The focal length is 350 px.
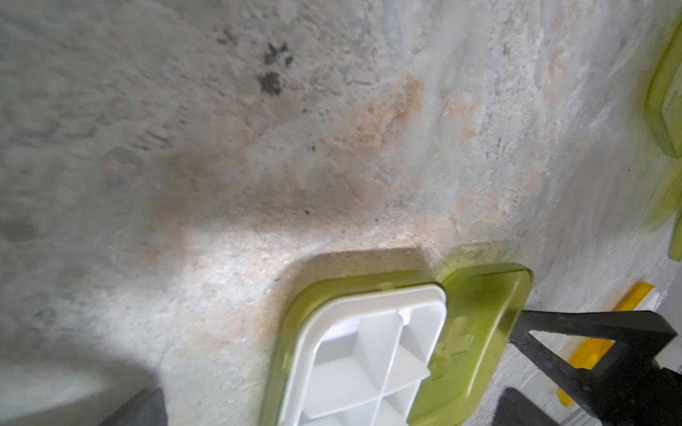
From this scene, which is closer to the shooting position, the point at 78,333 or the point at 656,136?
the point at 78,333

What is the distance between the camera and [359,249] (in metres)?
0.115

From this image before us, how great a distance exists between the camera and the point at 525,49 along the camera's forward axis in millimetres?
124

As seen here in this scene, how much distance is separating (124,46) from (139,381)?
7.6cm

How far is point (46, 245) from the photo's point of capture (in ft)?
0.215

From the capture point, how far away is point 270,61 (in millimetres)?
76

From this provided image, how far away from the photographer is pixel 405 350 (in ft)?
0.434

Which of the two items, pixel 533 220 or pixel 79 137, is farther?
pixel 533 220

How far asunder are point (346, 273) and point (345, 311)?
14 millimetres

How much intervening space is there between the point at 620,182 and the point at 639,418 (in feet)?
0.430

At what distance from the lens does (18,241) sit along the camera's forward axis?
6.3cm

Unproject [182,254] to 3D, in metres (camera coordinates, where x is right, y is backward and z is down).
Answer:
(-0.038, -0.082, 0.009)

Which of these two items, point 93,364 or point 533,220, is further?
point 533,220

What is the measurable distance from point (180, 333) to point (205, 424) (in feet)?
0.119

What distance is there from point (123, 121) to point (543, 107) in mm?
150

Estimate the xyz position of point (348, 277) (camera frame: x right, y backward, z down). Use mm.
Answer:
(2, -117, 20)

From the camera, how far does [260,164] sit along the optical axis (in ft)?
0.276

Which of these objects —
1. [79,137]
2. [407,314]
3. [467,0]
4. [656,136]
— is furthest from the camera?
[656,136]

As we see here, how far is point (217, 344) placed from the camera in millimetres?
98

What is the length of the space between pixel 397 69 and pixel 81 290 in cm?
9.2

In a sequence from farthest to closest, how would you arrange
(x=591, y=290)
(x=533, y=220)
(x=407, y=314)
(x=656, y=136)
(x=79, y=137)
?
(x=591, y=290) → (x=656, y=136) → (x=533, y=220) → (x=407, y=314) → (x=79, y=137)

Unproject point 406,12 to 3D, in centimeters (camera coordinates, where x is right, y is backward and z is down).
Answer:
(1.7, -9.1, -5.0)

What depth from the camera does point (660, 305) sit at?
507mm
